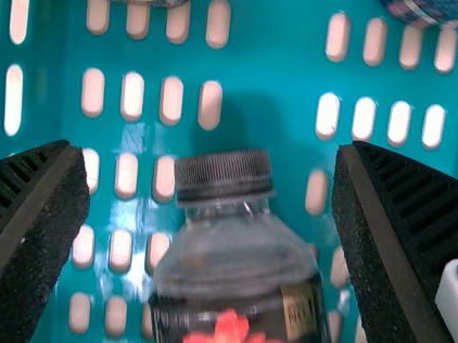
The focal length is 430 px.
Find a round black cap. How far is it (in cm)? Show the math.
Position in the image: (238, 175)
Edges: (176, 181), (270, 171)
Size in pixels = sqrt((270 - 176)^2 + (181 - 171)^2) = 95 px
True size: about 3.7 cm
Depth = focal length * true size / size in pixels = 430 * 3.7 / 95 = 16.7 cm
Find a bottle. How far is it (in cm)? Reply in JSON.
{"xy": [238, 308], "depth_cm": 13.8}
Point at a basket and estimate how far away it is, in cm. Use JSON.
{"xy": [287, 61], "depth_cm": 19.5}
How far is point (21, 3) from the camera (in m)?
0.152
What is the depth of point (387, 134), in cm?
20.4
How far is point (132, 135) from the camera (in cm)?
19.4
